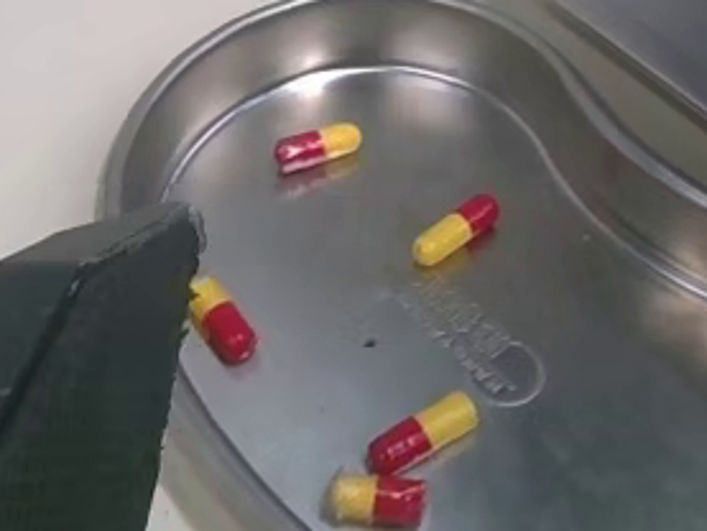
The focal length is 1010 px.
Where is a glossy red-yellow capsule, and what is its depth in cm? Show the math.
Position in the image: (445, 422)
Opposite edges: (368, 465), (473, 406)
Span in the image = √((473 - 368)² + (465 - 406)²) = 120 px
Physical span ≈ 2.2 cm
Depth = focal length × physical span / span in the image = 1010 × 2.2 / 120 = 18.5 cm
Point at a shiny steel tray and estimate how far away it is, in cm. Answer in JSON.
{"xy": [672, 373], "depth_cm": 20.0}
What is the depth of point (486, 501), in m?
0.180
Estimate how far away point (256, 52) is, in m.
0.241
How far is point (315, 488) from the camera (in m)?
0.179
